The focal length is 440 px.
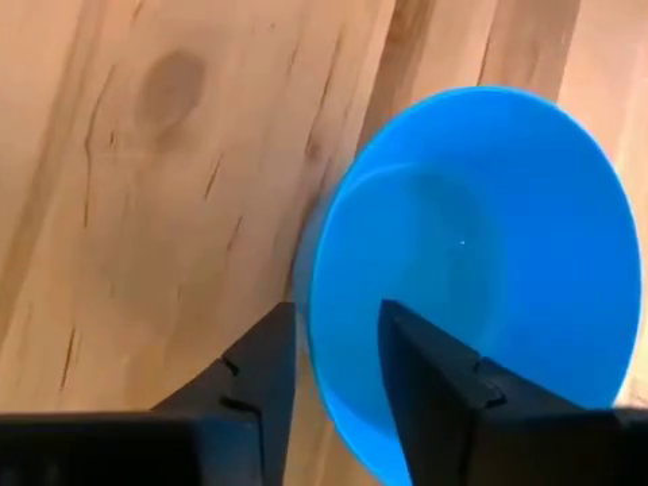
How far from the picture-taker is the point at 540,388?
67 millimetres

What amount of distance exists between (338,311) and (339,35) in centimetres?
9.4

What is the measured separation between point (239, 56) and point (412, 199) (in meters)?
0.073

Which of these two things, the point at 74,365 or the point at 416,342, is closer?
the point at 416,342

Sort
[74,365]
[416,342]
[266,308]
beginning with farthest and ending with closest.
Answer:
[266,308]
[74,365]
[416,342]

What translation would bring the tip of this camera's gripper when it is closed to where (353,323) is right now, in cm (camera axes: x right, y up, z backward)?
(0.5, -0.8, -3.5)

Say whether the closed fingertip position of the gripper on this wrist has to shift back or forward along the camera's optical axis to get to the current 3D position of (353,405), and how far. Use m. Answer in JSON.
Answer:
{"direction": "forward", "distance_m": 0.031}

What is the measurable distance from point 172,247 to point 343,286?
5.5 centimetres

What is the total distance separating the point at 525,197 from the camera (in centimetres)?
14.7

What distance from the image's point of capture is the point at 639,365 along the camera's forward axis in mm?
219

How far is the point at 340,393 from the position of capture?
0.141 m

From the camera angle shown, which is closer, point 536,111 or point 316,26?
point 536,111

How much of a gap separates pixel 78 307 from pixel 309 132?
3.50 inches

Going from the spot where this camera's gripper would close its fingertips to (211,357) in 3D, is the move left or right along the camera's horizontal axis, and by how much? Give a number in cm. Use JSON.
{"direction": "left", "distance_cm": 3.9}

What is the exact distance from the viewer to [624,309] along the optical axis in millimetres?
135

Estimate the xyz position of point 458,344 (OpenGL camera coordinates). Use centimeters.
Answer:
(2.5, -1.9, -8.2)

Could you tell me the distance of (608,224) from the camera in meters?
0.137

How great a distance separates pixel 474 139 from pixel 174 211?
93mm

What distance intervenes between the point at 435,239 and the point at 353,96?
5.7 cm

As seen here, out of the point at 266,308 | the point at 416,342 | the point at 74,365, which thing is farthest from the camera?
the point at 266,308

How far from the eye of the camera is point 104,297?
12.1 cm

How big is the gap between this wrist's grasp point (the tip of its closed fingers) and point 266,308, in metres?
0.039

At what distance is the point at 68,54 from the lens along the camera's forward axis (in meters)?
0.116

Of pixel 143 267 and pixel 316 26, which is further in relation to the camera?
pixel 316 26

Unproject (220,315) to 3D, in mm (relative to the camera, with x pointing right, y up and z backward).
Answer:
(-33, -23, -135)

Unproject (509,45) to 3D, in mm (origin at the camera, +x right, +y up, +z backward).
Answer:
(76, 81, -182)

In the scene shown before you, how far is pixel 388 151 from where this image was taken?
131mm
